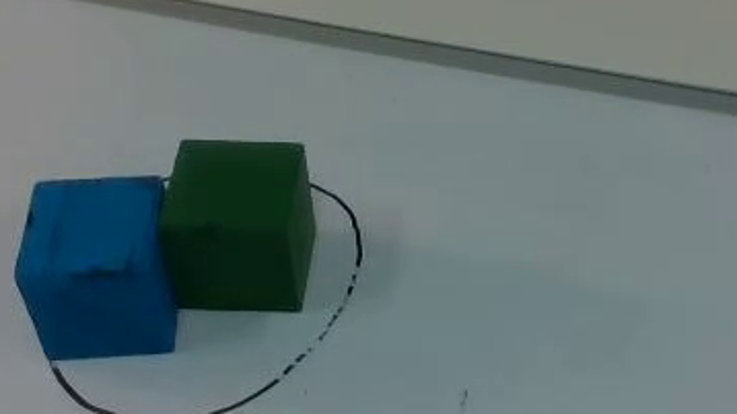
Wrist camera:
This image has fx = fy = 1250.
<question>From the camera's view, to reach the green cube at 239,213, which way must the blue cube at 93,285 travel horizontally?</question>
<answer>right</answer>
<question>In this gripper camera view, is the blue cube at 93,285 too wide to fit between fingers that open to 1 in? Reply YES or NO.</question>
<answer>YES</answer>
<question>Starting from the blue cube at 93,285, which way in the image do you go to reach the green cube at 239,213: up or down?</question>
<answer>up</answer>
